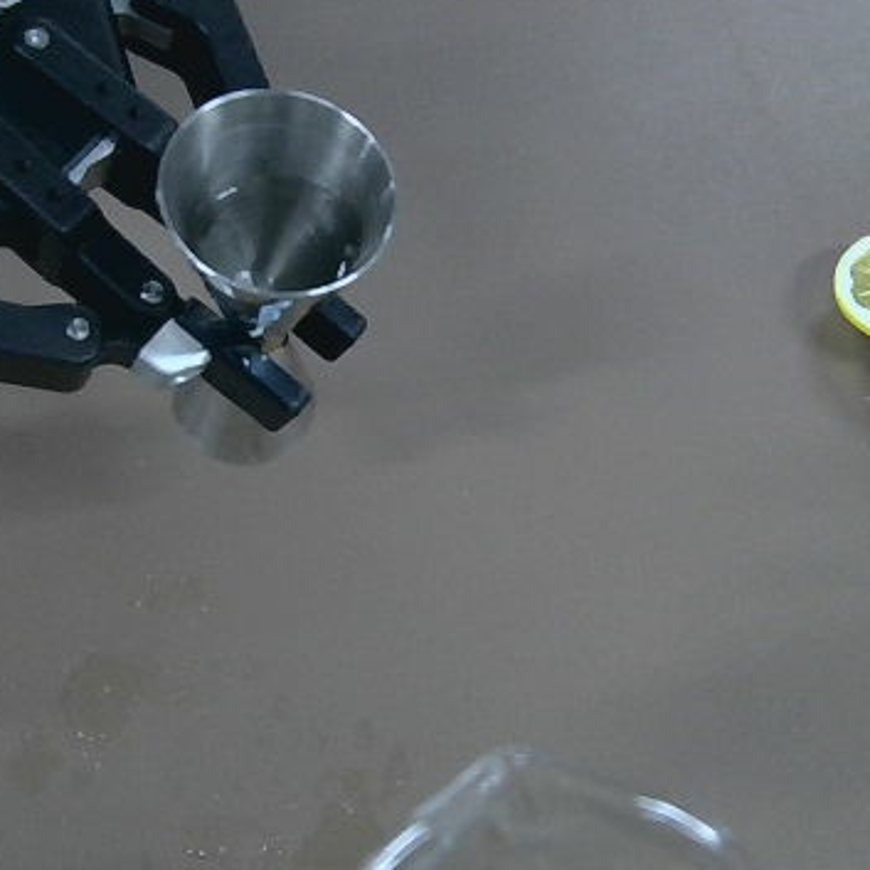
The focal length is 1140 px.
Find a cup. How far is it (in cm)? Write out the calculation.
Position in the image: (274, 183)
Endpoints: (200, 106), (349, 283)
Span in pixels = sqrt((349 - 200)**2 + (283 - 106)**2) = 231 px
True span ~ 4.9 cm
Depth = focal length * true span / span in pixels = 1140 * 4.9 / 231 = 24.2 cm
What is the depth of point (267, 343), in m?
0.269
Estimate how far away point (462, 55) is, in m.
0.551
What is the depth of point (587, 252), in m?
0.494
